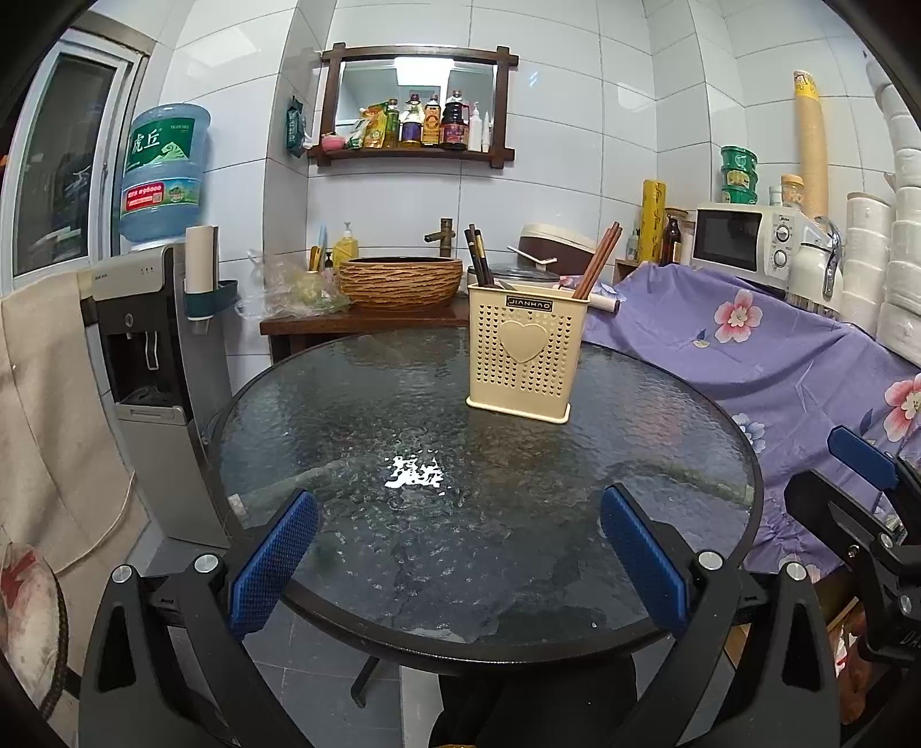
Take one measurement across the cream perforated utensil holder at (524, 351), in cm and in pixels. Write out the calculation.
Physical size ≈ 13.1 cm
Edge pixels: (469, 340), (577, 358)
Apparent size = √((577 − 469)² + (358 − 340)²) = 109 px
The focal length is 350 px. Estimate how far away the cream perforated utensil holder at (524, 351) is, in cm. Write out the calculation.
Depth = focal length × physical size / apparent size = 350 × 13.1 / 109 = 42.1 cm
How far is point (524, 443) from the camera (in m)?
0.387
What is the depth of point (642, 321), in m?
0.892
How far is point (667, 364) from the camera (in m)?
0.782
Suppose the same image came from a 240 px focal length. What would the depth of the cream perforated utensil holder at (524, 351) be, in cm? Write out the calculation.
Depth = focal length × physical size / apparent size = 240 × 13.1 / 109 = 28.8 cm
